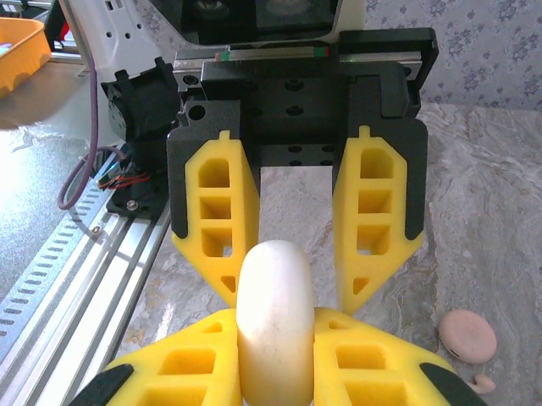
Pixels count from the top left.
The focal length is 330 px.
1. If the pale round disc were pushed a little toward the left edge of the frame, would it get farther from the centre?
no
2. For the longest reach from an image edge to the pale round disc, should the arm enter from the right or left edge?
left
